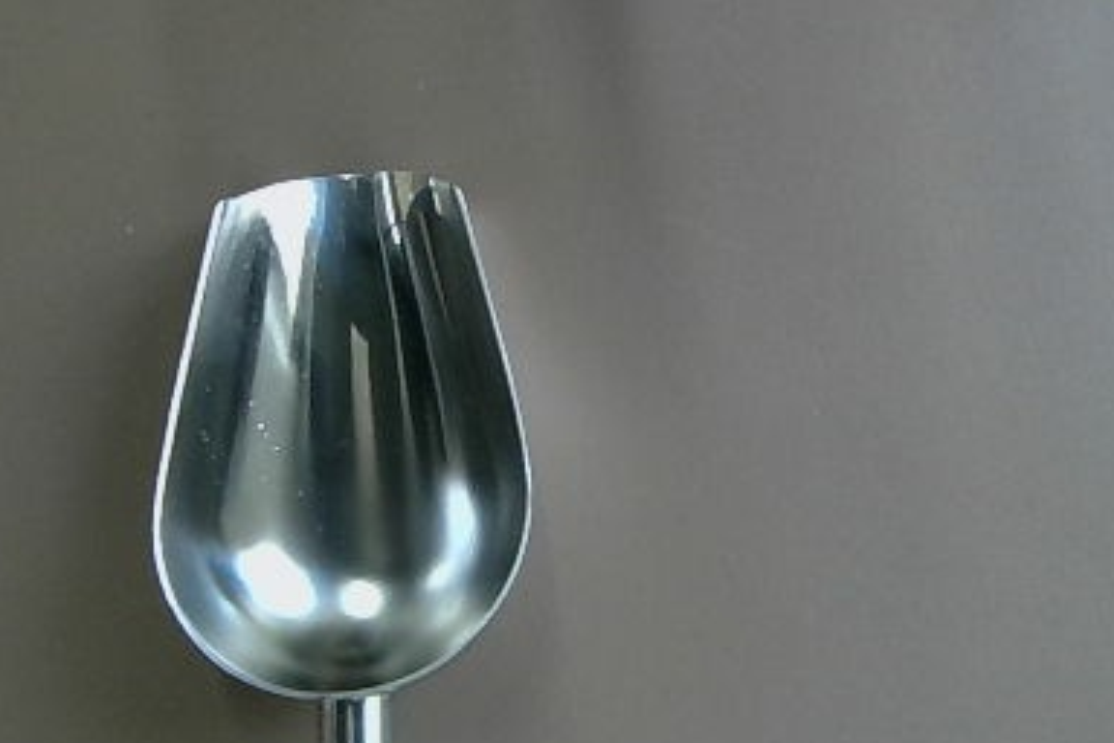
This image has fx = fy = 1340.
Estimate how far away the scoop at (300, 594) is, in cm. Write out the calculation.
Actual span ≈ 8.5 cm
Edges: (163, 594), (503, 594)
Apparent span = 503 - 163 = 340 px
Distance = focal length × actual span / apparent span = 1340 × 8.5 / 340 = 33.5 cm
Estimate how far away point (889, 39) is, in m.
0.387
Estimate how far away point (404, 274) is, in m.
0.367
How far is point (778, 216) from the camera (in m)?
0.382
